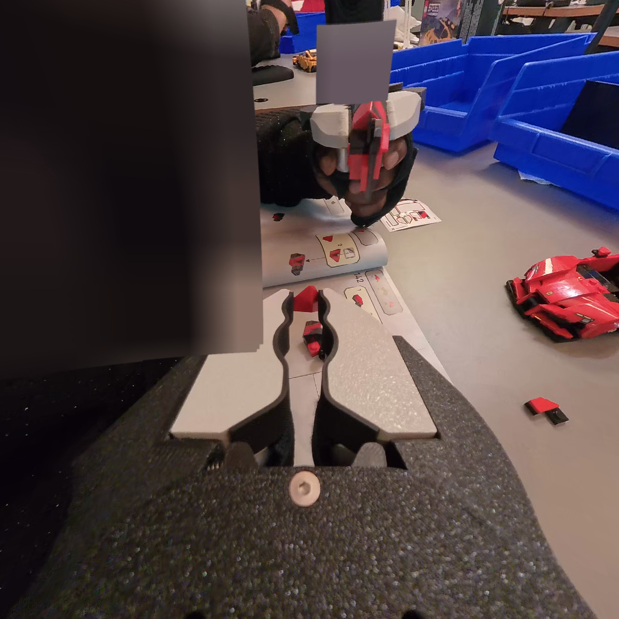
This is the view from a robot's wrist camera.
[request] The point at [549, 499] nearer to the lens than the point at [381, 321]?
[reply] yes
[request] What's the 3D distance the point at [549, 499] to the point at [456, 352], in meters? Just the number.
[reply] 0.091
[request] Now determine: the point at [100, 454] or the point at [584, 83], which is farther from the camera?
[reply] point at [584, 83]
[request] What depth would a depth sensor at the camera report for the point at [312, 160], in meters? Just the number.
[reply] 0.213
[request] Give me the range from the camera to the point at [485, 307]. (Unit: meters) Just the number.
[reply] 0.220
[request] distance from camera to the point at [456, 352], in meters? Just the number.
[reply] 0.195
